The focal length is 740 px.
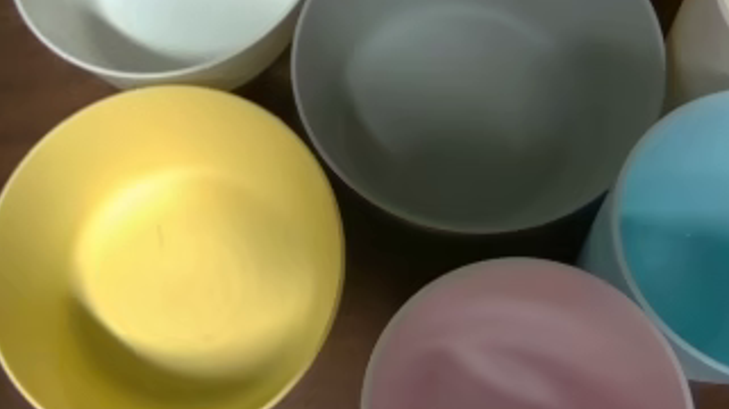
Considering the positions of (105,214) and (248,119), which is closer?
(248,119)

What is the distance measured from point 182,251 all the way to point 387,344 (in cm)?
11.8

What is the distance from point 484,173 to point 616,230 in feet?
0.318

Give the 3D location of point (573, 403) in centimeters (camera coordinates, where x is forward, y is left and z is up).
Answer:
(24.7, -6.7, -6.5)

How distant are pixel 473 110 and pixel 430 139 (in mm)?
20

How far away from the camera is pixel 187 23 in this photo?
30.3 cm

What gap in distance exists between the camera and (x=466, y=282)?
0.620 ft

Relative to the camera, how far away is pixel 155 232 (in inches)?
10.78

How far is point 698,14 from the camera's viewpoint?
0.745 feet

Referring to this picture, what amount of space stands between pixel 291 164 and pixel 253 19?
0.087 metres

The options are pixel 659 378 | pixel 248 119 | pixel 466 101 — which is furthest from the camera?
pixel 466 101

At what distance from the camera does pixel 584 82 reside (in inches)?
11.19

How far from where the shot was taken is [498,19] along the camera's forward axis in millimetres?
299

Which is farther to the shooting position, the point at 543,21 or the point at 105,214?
the point at 543,21

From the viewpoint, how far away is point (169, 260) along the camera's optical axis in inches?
10.67

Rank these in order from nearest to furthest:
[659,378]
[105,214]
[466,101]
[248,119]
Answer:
[659,378]
[248,119]
[105,214]
[466,101]

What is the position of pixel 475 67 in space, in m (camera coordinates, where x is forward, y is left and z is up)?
(0.295, -0.042, 0.053)

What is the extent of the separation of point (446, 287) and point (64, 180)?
0.144 metres

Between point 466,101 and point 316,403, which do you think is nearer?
point 316,403

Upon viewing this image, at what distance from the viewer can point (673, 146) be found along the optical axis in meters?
0.214

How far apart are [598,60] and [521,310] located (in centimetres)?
10.7

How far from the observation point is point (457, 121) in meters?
0.289

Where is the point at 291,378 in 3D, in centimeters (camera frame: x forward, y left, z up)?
(21.7, 2.2, -5.2)
